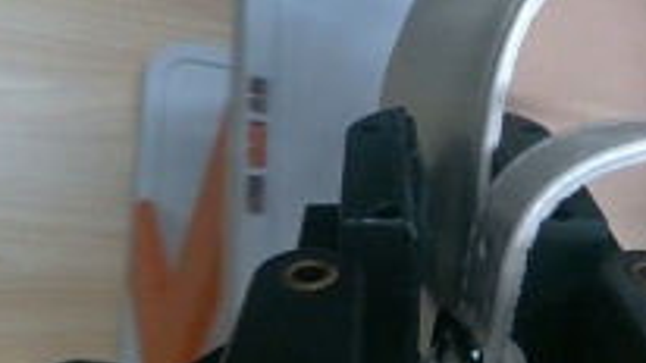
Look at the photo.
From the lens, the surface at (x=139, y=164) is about 32.8 cm away.
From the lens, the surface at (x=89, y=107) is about 33.2 cm away.
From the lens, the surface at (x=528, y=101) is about 13.5 cm away.
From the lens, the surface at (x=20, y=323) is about 30.0 cm away.
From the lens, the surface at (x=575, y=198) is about 8.3 cm away.
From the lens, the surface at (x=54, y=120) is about 32.4 cm away.
